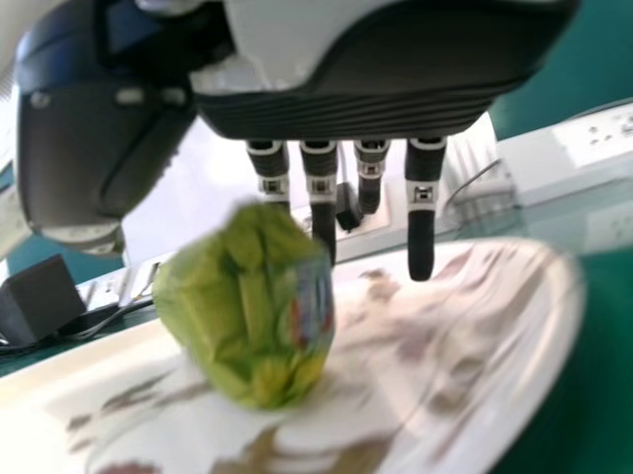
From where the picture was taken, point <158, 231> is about 29 in away.
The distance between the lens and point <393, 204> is 21 in.
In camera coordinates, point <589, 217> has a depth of 13 in.
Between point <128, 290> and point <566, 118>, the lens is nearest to point <566, 118>.
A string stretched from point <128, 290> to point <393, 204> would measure 22 in.
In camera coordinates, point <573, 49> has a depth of 19 in.
